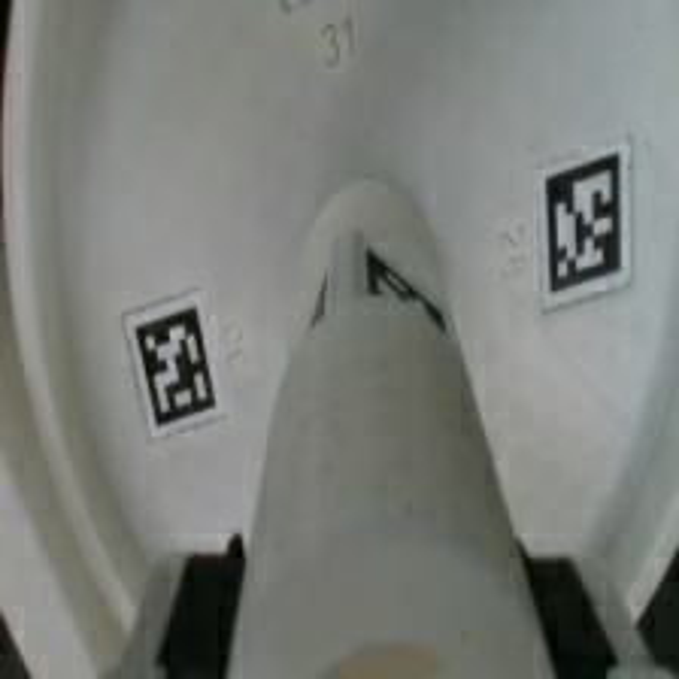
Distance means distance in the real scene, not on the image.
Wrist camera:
How far is it from point (298, 174) over to point (274, 334)? Reply in plain English.
The segment joining point (298, 174) and point (274, 334) has a length of 2.9 centimetres.
Estimate the camera's range to point (344, 180). Reply in plain English.
Point (344, 180) lies at roughly 13.6 centimetres from the camera.
Tell me how far into the scene point (274, 334) sits, measured from the camera. Reply in plain English.
Point (274, 334) sits 14.7 centimetres from the camera.
If I'm looking through this camera, how far away is point (298, 174)? Reply in plain English.
In this image, the depth of point (298, 174) is roughly 13.6 centimetres.
how far away is point (277, 216) from the camera in this shot
Reply in plain English.
The camera depth at point (277, 216) is 13.9 centimetres.
